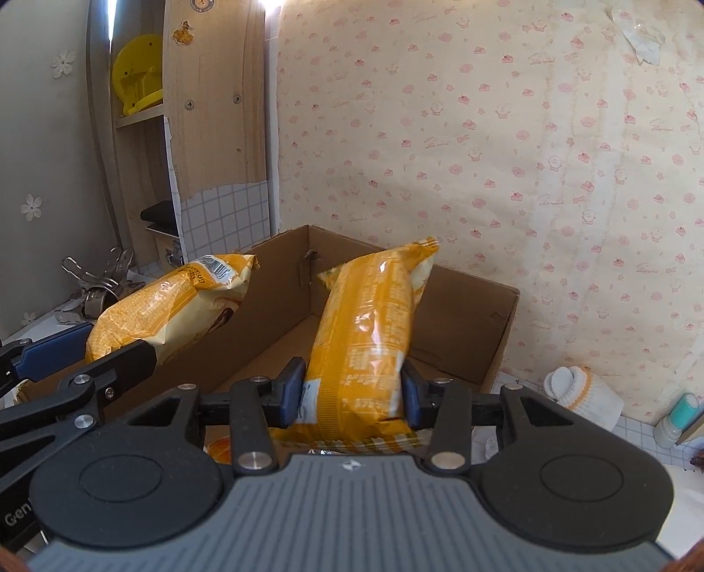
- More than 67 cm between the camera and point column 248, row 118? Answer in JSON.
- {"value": false}
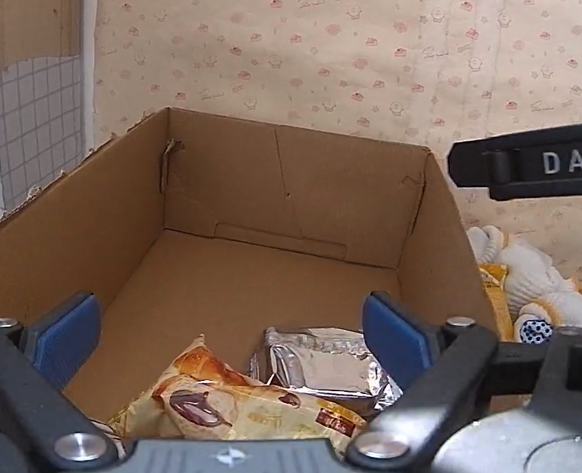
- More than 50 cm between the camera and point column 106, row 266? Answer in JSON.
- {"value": false}
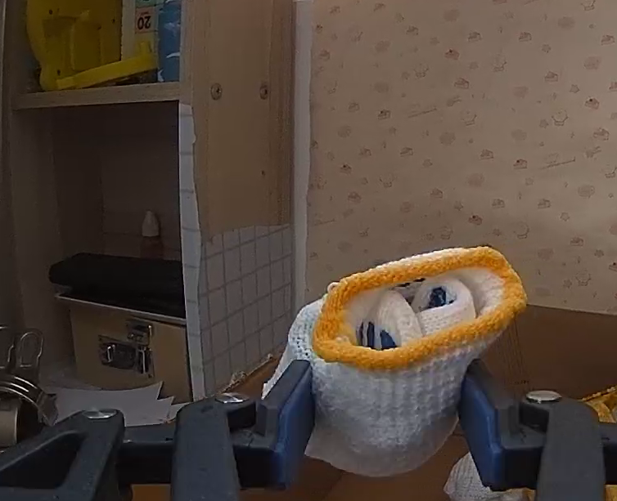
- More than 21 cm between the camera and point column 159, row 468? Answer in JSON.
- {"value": false}
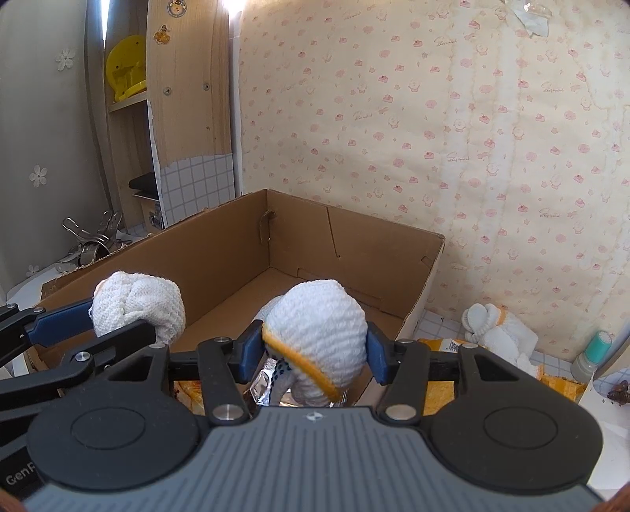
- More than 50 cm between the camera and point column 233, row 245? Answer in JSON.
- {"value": false}
